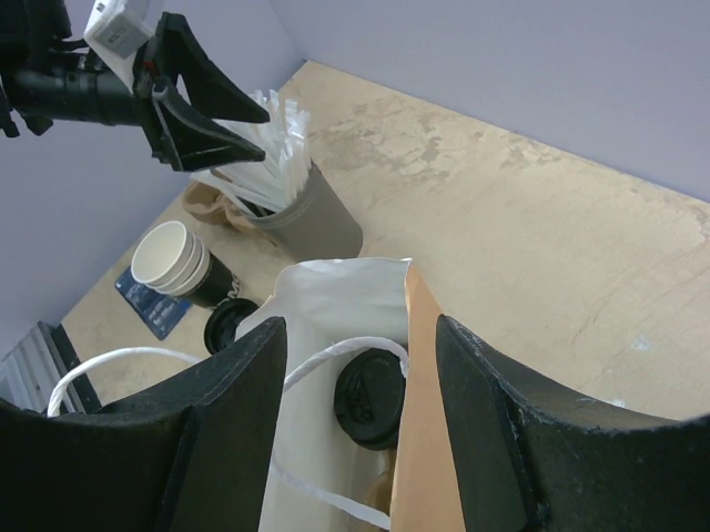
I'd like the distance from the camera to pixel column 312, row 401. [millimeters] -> 360 millimeters
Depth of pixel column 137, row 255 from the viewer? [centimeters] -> 57.5 centimeters
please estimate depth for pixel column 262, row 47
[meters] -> 0.848 meters
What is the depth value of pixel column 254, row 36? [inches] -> 32.6 inches
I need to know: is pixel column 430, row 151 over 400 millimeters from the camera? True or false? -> True
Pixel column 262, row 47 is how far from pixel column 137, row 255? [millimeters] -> 510 millimeters
